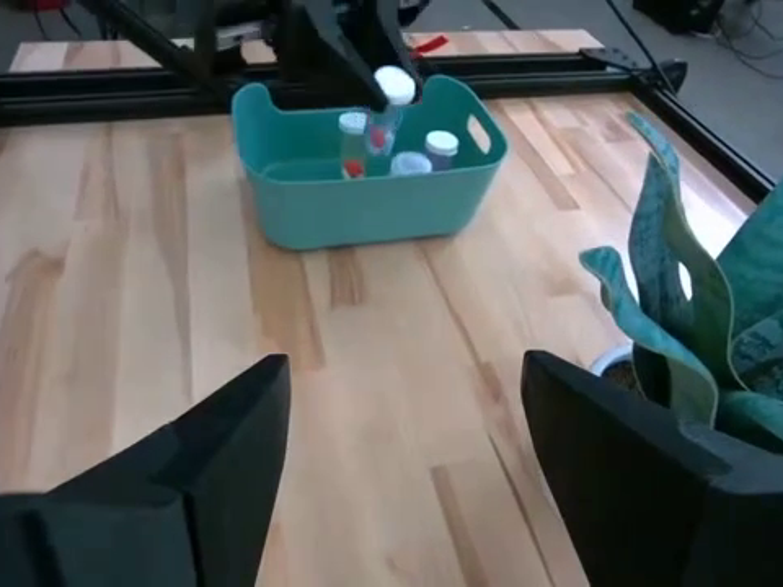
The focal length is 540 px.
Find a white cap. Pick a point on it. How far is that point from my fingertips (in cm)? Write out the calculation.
Where the fingertips would meet: at (419, 380), depth ~ 10.9 cm
White cap: at (393, 80), depth ~ 33.3 cm
Forward = object depth - fingertip depth = 33.3 - 10.9 = 22.4 cm
Right of the fingertips ~ 0.6 cm
Down from the fingertips ~ -14.9 cm
Straight-line distance = sqrt(forward**2 + right**2 + down**2) = sqrt(22.4**2 + 0.6**2 + (-14.9)**2) = 26.9 cm
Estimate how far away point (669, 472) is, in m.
0.063
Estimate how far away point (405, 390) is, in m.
0.347
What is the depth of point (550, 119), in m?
0.598
